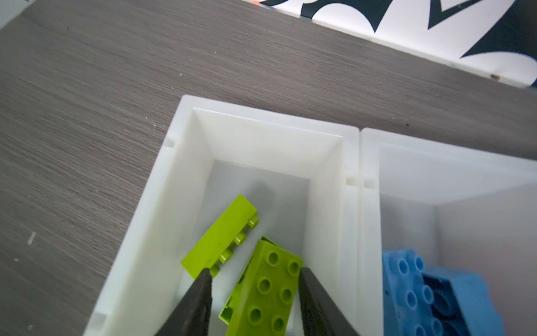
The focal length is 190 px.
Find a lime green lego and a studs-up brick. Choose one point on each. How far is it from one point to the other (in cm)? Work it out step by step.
Lime green lego: pixel (224, 235), depth ≈ 14.2 cm
Studs-up brick: pixel (409, 319), depth ≈ 10.8 cm
Gap across the image ≈ 11.7 cm
Depth gap = 14.2 - 10.8 = 3.4 cm
Distance = sqrt(gap across the image^2 + depth gap^2) = sqrt(11.7^2 + 3.4^2) = 12.2 cm
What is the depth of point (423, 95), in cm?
23.4
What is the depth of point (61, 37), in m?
0.262
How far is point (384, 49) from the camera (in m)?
0.260
